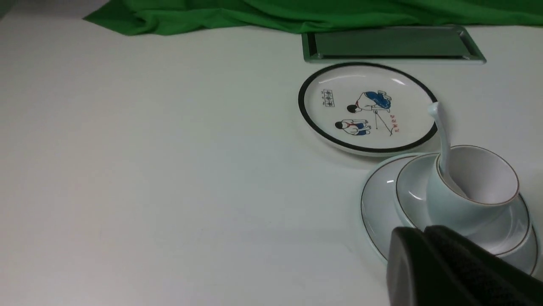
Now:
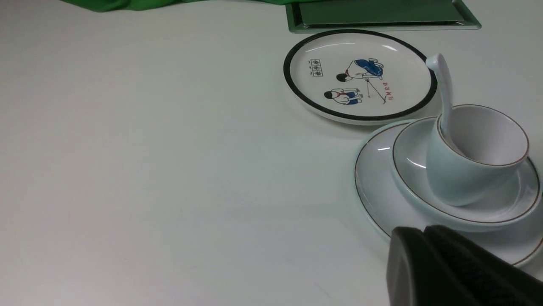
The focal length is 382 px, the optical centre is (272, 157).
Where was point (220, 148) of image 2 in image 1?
[237, 172]
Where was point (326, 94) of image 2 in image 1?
[336, 124]
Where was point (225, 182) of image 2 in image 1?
[241, 205]
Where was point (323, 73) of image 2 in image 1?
[335, 103]
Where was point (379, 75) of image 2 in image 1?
[387, 107]
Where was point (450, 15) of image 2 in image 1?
[457, 49]
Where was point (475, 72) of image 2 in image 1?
[478, 107]
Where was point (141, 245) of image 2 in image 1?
[164, 261]
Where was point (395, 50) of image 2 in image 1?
[403, 84]
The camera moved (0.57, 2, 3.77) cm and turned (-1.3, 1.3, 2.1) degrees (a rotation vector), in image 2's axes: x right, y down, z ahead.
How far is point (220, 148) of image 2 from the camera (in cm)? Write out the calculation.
Same point in image 1: (237, 172)
Lens distortion: small
Corrected for the turn = (237, 172) rotated by (1.3, -1.3, -2.1) degrees = (229, 165)
Parallax in y = 165 - 148 = 17 px
Pixels from centre = 165 - 157 = 8 px
Depth = (focal length × move down - pixels from centre × move ahead) / parallax = (382 × 2 - 8 × 3.77) / 17 = (764 - 30.16) / 17 = 733.84 / 17 = 43.2 cm
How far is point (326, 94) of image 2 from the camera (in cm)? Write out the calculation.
Same point in image 1: (336, 124)
Lens distortion: small
Corrected for the turn = (336, 124) rotated by (1.3, -1.3, -2.1) degrees = (326, 113)
Parallax in y = 113 - 94 = 19 px
Pixels from centre = 113 - 157 = -44 px
Depth = (focal length × move down - pixels from centre × move ahead) / parallax = (382 × 2 - (-44) × 3.77) / 19 = (764 - (-165.88)) / 19 = 929.88 / 19 = 48.9 cm
